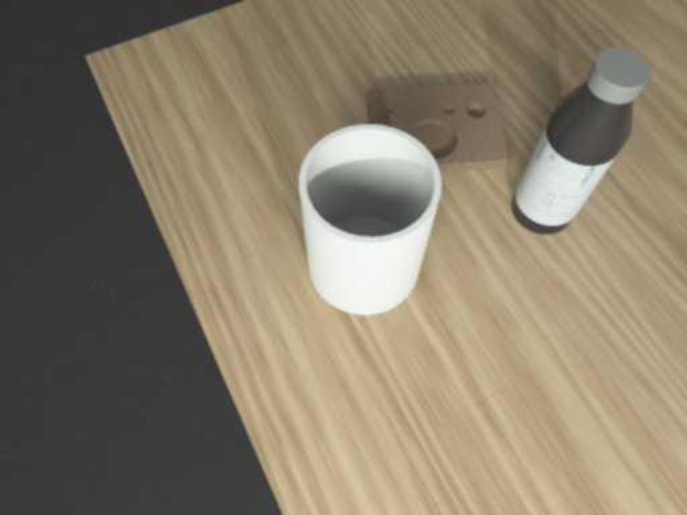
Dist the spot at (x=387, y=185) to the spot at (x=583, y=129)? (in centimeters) Approximately 12.9 cm
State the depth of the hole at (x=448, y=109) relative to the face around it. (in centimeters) Approximately 0.4 cm
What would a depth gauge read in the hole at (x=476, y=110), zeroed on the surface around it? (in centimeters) Approximately 0.9 cm
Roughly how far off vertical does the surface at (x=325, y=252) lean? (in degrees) Approximately 0 degrees
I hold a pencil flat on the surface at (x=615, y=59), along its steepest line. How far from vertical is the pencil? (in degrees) Approximately 90 degrees
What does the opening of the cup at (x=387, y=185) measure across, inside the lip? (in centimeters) Approximately 7.5 cm
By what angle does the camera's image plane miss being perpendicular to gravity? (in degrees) Approximately 27 degrees
